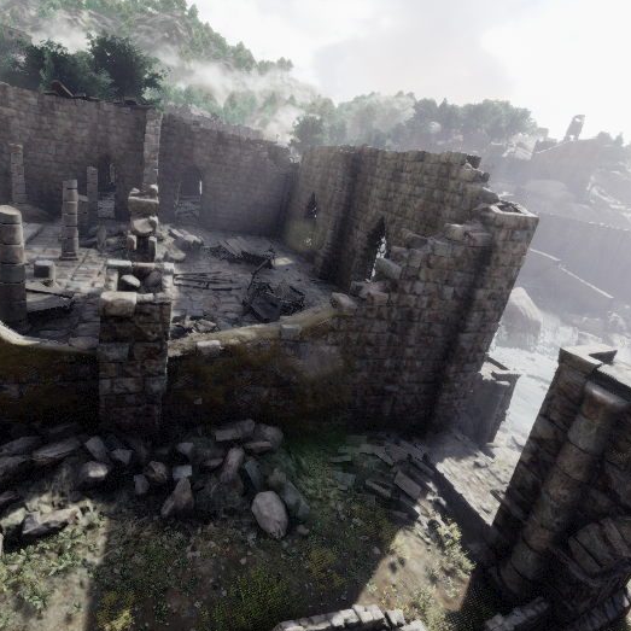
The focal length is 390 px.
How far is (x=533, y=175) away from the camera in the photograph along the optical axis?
3017 inches

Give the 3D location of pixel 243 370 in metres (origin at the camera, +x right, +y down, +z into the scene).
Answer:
(-1.86, 1.39, 9.99)

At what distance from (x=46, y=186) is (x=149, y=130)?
26.8 ft

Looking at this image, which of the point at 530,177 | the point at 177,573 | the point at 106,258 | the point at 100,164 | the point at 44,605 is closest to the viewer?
the point at 44,605

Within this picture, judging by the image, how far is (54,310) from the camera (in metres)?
12.0

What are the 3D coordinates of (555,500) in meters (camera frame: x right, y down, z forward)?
(4.74, 3.62, 8.01)

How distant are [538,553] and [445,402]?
16.1ft

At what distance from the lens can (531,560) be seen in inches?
336

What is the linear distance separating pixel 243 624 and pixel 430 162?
44.8 ft

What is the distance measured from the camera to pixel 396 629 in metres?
7.01

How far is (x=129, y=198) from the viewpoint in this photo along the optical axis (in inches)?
393

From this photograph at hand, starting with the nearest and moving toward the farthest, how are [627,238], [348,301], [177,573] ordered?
[177,573], [348,301], [627,238]

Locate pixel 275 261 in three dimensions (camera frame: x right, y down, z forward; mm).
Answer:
(-2362, -3252, 22502)

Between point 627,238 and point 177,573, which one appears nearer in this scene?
point 177,573

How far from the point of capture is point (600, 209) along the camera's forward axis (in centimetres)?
7095

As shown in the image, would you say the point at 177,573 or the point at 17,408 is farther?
the point at 17,408

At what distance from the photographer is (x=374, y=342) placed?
11170 millimetres

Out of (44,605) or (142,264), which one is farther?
(142,264)

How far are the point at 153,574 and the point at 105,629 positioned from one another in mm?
991

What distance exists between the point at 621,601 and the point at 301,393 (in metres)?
8.63

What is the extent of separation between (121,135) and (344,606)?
25.8 meters

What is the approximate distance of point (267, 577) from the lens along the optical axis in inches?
291

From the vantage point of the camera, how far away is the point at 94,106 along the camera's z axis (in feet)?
71.9
